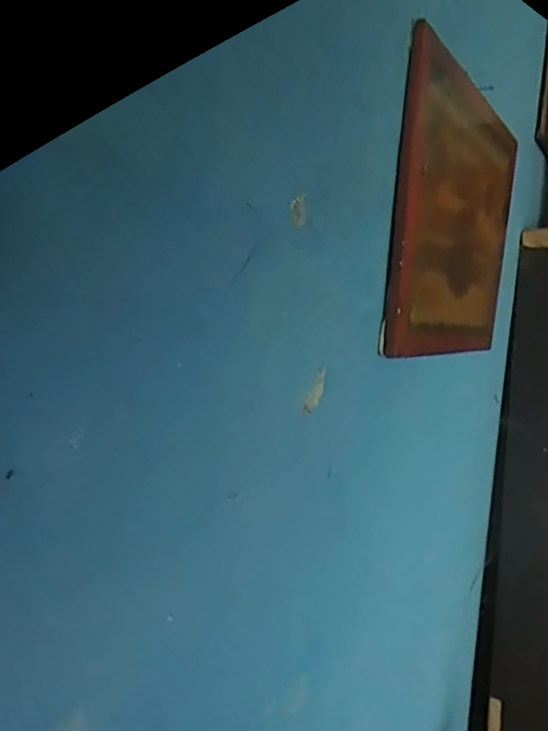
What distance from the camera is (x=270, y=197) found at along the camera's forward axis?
0.401 m

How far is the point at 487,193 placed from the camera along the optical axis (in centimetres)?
79.2

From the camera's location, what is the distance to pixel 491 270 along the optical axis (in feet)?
2.841

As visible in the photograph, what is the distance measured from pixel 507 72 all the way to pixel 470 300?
40.2 cm

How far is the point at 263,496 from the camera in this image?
1.447 ft

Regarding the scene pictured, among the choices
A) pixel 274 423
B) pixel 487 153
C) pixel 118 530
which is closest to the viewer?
pixel 118 530

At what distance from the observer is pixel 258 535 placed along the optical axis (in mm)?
440

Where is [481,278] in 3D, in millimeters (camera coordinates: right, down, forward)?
(300, -126, 831)

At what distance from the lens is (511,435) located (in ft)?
3.605

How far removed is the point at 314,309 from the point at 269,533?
0.598ft

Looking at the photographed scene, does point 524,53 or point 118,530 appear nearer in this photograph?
point 118,530

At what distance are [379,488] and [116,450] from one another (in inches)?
15.74

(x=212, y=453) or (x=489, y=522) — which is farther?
(x=489, y=522)

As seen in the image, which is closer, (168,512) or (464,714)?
(168,512)

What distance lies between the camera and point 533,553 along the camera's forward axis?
107.1 cm

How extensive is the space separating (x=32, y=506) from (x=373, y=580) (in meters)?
0.481

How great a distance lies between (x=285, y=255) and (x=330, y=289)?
0.235 feet

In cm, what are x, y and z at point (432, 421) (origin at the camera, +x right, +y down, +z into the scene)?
(20.5, 7.3, 74.5)

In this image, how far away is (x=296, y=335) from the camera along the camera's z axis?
1.487 ft

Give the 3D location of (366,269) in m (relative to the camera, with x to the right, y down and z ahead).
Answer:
(0.086, -0.089, 0.532)

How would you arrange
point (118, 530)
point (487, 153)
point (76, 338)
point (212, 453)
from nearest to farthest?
point (76, 338), point (118, 530), point (212, 453), point (487, 153)

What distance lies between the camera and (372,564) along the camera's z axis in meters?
0.659

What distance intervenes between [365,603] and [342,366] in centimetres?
30.2
